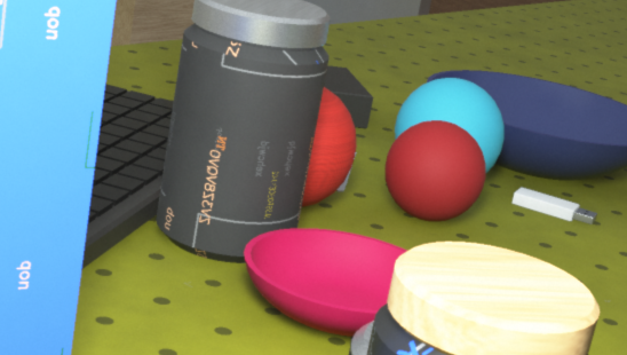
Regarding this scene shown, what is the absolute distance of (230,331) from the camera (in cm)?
54.2

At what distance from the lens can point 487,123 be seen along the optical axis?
0.757 m

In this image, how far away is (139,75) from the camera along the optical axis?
2.991ft

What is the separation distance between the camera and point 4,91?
1.239 ft

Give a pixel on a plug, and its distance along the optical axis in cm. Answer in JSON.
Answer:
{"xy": [553, 206], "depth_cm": 77.1}

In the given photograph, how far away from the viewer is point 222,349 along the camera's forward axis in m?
0.524

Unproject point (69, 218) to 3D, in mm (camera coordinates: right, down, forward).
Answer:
(-76, 13, 402)

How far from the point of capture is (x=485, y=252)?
393 mm

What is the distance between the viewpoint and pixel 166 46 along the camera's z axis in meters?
1.008

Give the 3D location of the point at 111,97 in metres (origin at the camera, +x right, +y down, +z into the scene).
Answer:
(-0.123, -0.048, 0.786)

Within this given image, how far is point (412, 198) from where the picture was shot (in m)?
0.699

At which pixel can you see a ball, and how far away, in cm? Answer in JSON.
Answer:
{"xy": [435, 171], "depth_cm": 69.0}

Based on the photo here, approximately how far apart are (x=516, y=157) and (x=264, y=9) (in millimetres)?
284

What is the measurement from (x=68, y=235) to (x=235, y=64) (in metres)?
0.191
